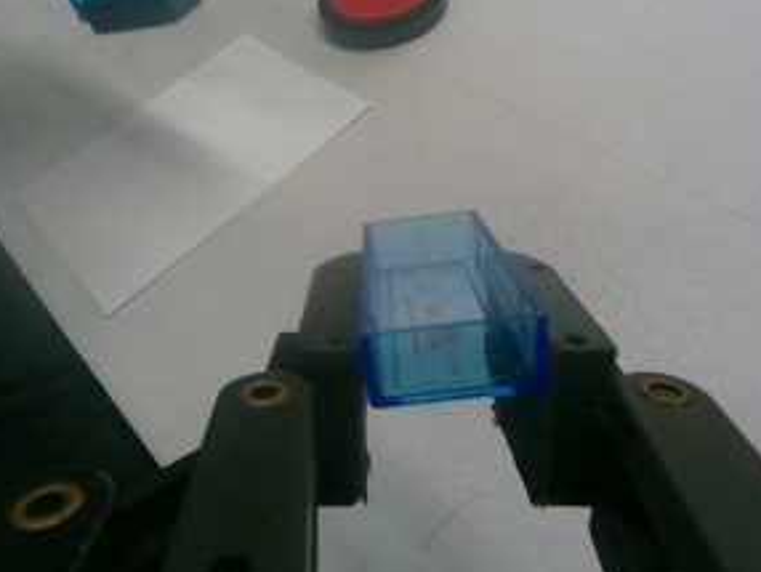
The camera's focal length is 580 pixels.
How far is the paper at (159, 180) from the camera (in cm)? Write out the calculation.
Physical size ~ 14.6 cm
Edges: (64, 254), (304, 70)
Size in pixels = sqrt((304 - 64)**2 + (254 - 70)**2) = 302 px
Depth = focal length * physical size / size in pixels = 580 * 14.6 / 302 = 28.0 cm
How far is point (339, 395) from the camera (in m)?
0.078
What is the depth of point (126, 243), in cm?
25.2
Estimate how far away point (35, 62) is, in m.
0.352
